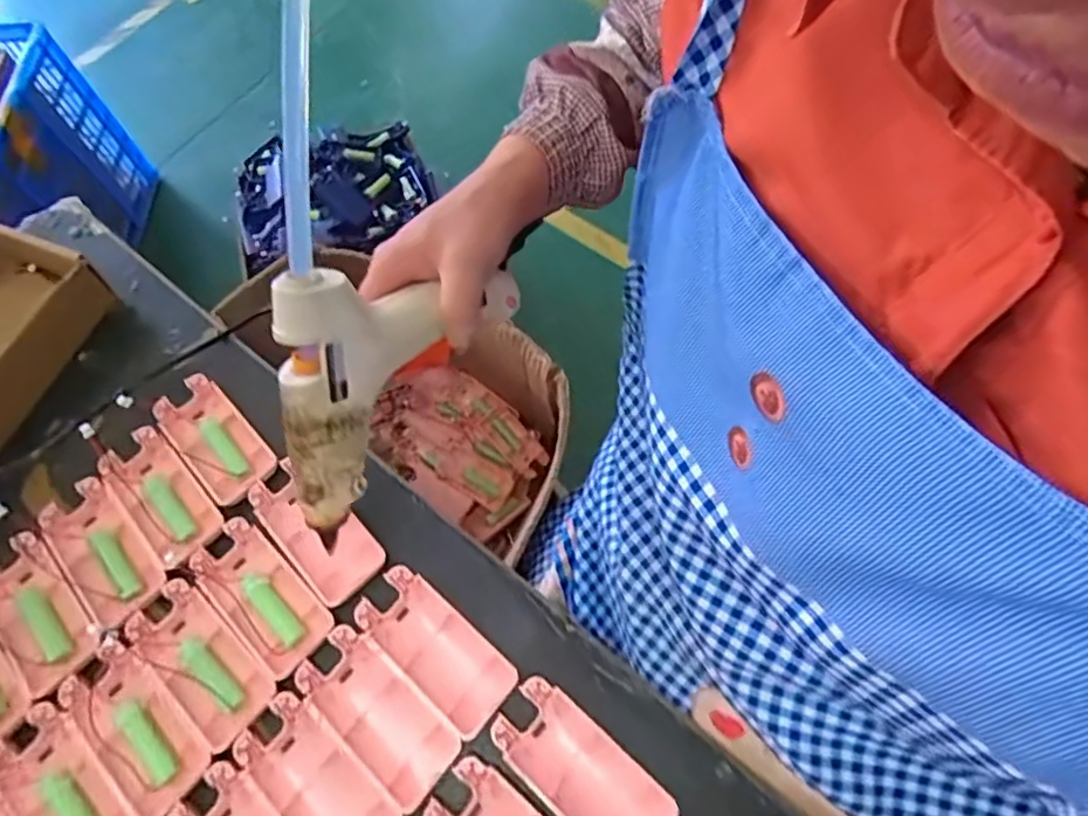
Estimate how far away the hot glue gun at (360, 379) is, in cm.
35.7
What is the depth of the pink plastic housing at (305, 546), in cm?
41.3
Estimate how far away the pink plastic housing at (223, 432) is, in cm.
44.1
